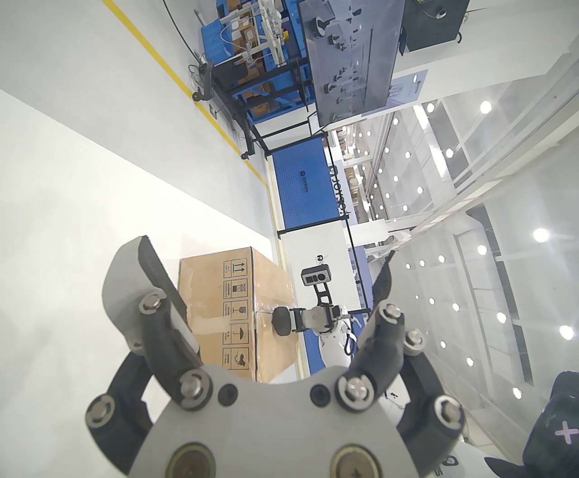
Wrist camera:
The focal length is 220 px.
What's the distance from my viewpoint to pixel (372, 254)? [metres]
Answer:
about 6.062 metres
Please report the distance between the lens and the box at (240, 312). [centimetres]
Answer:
about 37.0 centimetres
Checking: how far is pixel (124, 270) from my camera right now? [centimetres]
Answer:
about 8.3 centimetres
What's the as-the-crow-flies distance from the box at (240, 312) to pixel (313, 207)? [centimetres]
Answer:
about 324.9 centimetres
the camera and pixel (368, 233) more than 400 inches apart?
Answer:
no
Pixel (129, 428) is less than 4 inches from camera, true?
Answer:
yes
